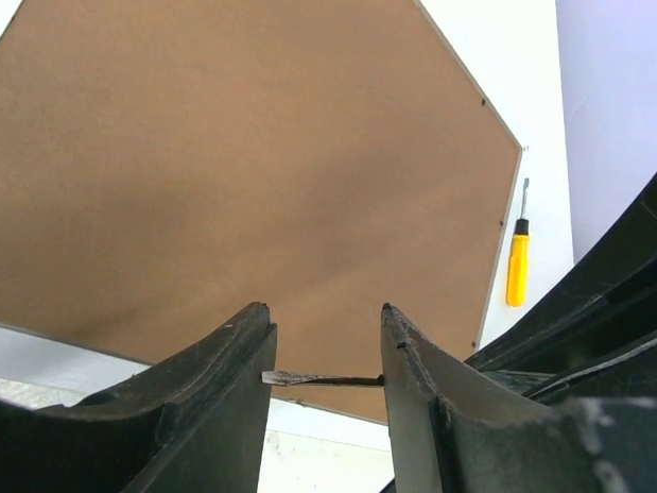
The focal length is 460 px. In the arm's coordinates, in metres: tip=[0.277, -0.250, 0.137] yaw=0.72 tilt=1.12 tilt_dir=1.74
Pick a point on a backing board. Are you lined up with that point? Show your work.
Backing board: at (231, 153)
Going straight down, the gripper lands at: (170, 292)
Offset right in the picture ~ 0.032 m
Offset up in the picture ~ 0.073 m
Picture right, in the arm's axes = (cos(yaw), sin(yaw)) = (cos(0.72), sin(0.72)) = (0.752, 0.659)
Picture up, in the arm's axes = (-sin(yaw), cos(yaw)) = (-0.659, 0.752)
Move = offset right * picture right + offset up * picture up = 0.032 * (0.752, 0.659) + 0.073 * (-0.659, 0.752) = (-0.024, 0.076) m
New position = tip + move = (0.277, -0.250) + (-0.024, 0.076) = (0.253, -0.174) m
Distance to move = sqrt((-0.024)**2 + 0.076**2) = 0.080 m
Lined up (within 0.02 m)? 0.080 >= 0.02, so no
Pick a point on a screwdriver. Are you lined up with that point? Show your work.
Screwdriver: at (516, 284)
Going straight down, the gripper lands at: (170, 292)
Offset right in the picture ~ 0.409 m
Offset up in the picture ~ -0.011 m
Picture right, in the arm's axes = (cos(yaw), sin(yaw)) = (cos(0.72), sin(0.72)) = (0.752, 0.659)
Picture up, in the arm's axes = (-sin(yaw), cos(yaw)) = (-0.659, 0.752)
Move = offset right * picture right + offset up * picture up = 0.409 * (0.752, 0.659) + (-0.011) * (-0.659, 0.752) = (0.315, 0.261) m
New position = tip + move = (0.277, -0.250) + (0.315, 0.261) = (0.592, 0.011) m
Distance to move = sqrt(0.315**2 + 0.261**2) = 0.409 m
Lined up (within 0.02 m)? 0.409 >= 0.02, so no
